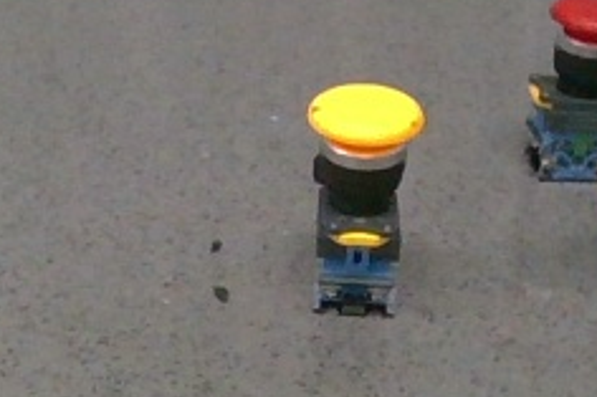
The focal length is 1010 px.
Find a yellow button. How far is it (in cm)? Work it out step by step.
Pixel: (352, 115)
Opposite edges: (309, 118), (423, 118)
Apparent span = 423 - 309 = 114 px
Actual span: about 3.7 cm
Distance from the camera = focal length * actual span / apparent span = 1010 * 3.7 / 114 = 32.8 cm
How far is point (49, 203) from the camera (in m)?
0.426
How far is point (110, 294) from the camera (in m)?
0.369
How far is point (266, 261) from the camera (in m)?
0.388
